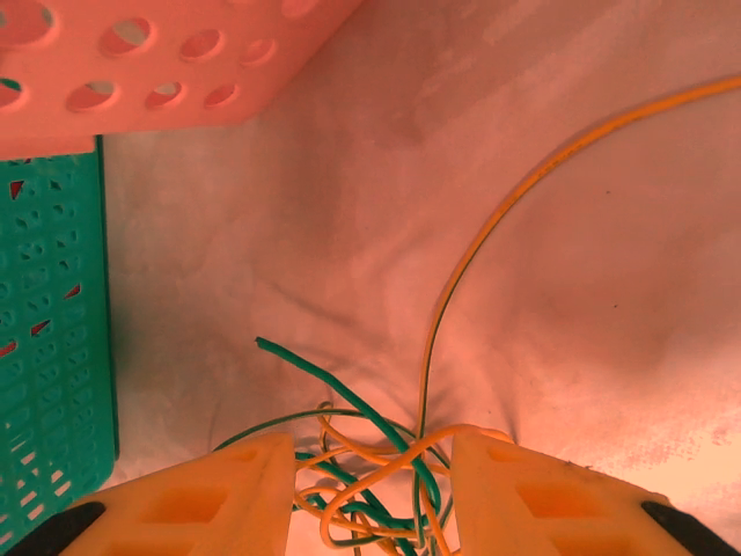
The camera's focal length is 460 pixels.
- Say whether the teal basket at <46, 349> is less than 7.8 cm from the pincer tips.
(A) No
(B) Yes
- A
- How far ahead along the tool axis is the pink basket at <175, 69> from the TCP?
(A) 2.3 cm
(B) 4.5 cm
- A
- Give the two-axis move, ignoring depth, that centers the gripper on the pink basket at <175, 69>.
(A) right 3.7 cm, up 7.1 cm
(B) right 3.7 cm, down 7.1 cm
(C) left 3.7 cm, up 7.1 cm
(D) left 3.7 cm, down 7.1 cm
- C
